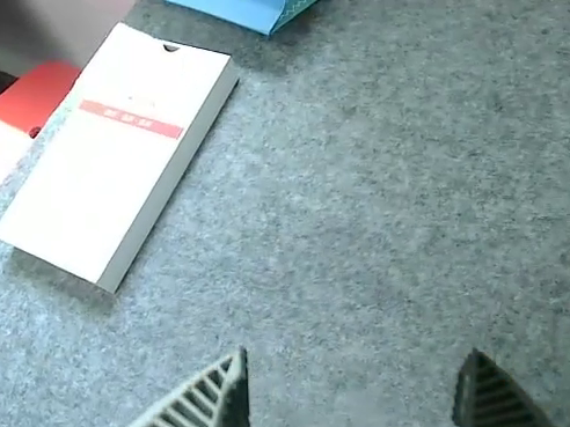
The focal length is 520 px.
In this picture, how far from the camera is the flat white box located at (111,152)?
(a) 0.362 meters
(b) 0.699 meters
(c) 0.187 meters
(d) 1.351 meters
(a) 0.362 meters

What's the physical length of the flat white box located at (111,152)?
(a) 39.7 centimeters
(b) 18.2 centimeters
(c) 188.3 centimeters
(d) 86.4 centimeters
(b) 18.2 centimeters

